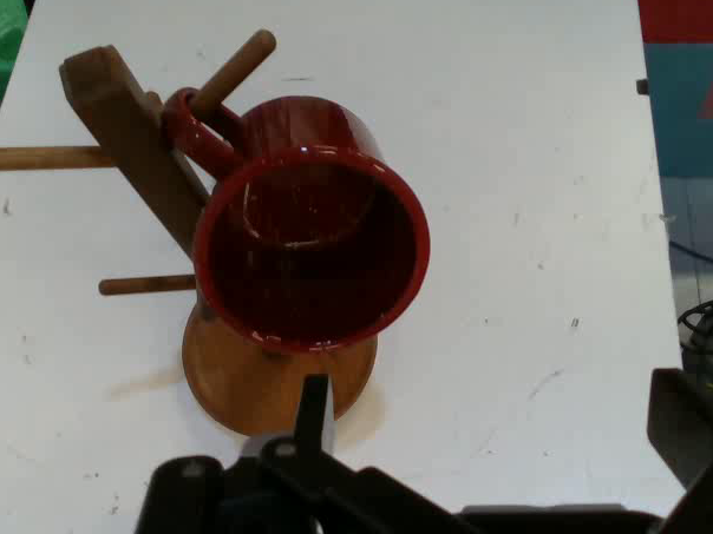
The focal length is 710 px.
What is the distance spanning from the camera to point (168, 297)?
1.912ft

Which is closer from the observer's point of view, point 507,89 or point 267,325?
point 267,325

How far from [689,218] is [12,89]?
3.315 ft

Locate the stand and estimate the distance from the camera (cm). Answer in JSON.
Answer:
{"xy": [131, 140], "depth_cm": 28.3}

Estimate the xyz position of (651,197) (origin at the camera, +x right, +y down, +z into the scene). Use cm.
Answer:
(22.9, -5.4, 55.9)

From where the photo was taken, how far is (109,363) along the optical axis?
564 mm

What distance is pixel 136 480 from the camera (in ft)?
1.71

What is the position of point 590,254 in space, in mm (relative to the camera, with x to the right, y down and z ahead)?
(178, -10, 545)

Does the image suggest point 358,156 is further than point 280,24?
No

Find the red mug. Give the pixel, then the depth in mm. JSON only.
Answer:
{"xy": [312, 248], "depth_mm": 392}

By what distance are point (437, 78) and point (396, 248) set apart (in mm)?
343

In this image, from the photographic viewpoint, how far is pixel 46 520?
0.52 m

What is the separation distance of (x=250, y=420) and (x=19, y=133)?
37.9cm

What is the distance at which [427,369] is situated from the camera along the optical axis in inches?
20.65

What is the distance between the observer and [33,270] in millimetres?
612

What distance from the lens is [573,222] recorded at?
0.56 metres

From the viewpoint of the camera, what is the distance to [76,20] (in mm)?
739

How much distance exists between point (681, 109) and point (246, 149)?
94.2cm

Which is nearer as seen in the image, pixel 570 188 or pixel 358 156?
pixel 358 156
